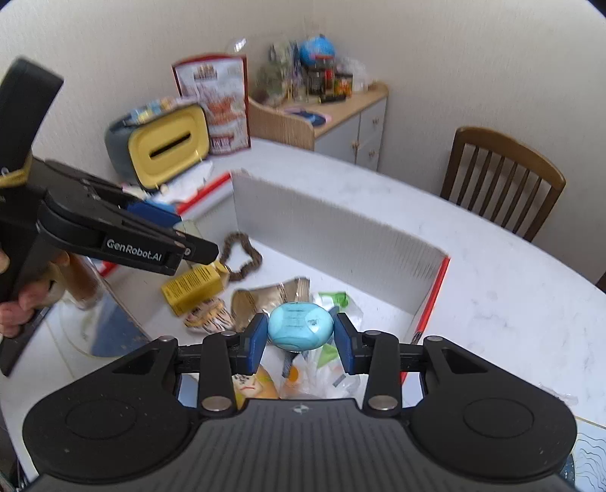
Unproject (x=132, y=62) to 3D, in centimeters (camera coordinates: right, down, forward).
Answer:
(-37.7, -42.9, 44.7)

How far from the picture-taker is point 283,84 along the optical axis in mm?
750

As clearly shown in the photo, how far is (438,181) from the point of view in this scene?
107.0cm

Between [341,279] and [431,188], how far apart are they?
0.968 metres

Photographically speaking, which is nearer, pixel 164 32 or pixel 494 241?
pixel 494 241

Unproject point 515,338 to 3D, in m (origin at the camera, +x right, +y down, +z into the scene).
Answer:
(0.287, 0.114, 0.284)

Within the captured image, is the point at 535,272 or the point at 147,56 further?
the point at 147,56

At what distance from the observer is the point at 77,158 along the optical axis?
1.465ft

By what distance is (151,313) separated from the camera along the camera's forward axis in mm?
309

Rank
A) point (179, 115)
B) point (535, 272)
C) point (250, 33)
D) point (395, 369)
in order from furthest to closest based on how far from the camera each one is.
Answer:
point (250, 33)
point (179, 115)
point (535, 272)
point (395, 369)

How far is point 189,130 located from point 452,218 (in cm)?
52.2

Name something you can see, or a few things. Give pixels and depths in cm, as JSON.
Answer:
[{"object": "turquoise egg-shaped case", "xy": [301, 327], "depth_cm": 13.5}, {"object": "yellow carton", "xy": [193, 288], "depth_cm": 30.9}]

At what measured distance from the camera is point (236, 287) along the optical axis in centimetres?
35.0

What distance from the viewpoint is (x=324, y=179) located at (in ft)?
1.717

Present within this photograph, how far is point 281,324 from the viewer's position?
5.42 inches

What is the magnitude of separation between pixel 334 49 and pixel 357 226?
1.012 metres

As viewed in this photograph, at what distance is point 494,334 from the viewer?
292 mm

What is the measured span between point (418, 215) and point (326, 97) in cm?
53.6
